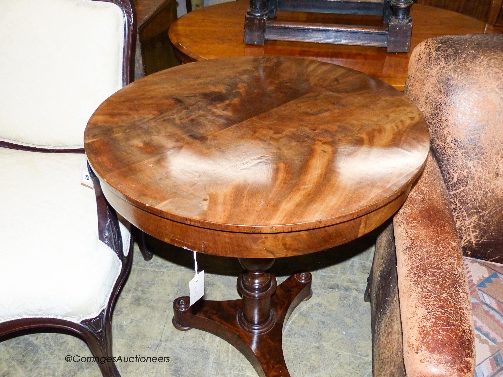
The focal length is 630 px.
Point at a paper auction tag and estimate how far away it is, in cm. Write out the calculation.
Pixel: (196, 284)
Edge pixels: (191, 305), (196, 253)
Span in pixels = sqrt((196 - 191)^2 + (305 - 253)^2) = 52 px
Physical span: about 10.9 cm
Depth = focal length * physical span / span in pixels = 630 * 10.9 / 52 = 132.1 cm
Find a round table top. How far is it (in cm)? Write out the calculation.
Pixel: (257, 144)
Edge pixels: (86, 144), (428, 144)
Span in pixels = 428 - 86 = 342 px
Physical span: about 66.3 cm
Depth = focal length * physical span / span in pixels = 630 * 66.3 / 342 = 122.1 cm
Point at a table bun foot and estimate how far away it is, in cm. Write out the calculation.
Pixel: (179, 309)
Edge pixels: (179, 329), (181, 297)
Span in pixels = sqrt((181 - 179)^2 + (329 - 297)^2) = 32 px
Physical span: about 8.5 cm
Depth = focal length * physical span / span in pixels = 630 * 8.5 / 32 = 167.3 cm
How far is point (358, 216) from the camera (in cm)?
108.3
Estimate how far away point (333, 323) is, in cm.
170.1
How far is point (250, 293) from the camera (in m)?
1.51
